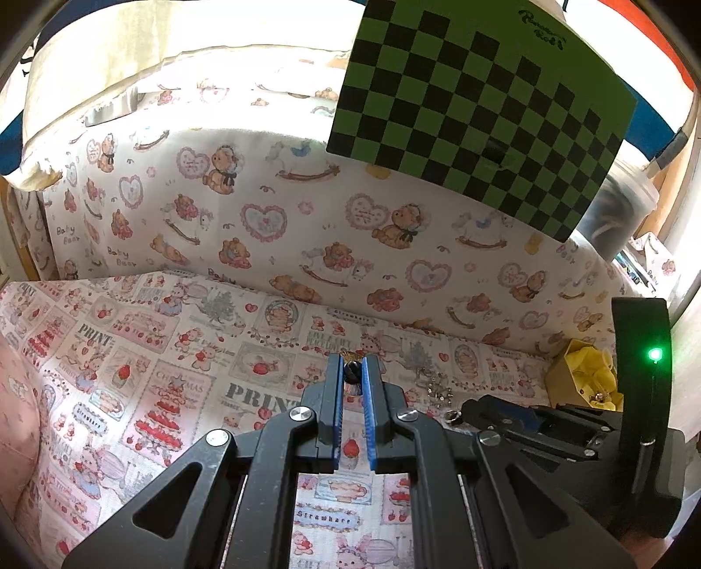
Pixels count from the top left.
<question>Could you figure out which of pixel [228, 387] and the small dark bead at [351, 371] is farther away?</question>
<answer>pixel [228, 387]</answer>
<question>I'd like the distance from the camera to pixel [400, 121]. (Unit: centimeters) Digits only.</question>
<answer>11.4</answer>
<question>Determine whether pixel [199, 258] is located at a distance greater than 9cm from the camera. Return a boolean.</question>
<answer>true</answer>
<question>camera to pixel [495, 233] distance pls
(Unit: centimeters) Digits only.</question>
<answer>17.4</answer>
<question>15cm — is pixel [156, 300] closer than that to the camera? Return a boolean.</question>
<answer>false</answer>
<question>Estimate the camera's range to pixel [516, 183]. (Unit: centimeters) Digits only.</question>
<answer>12.6</answer>
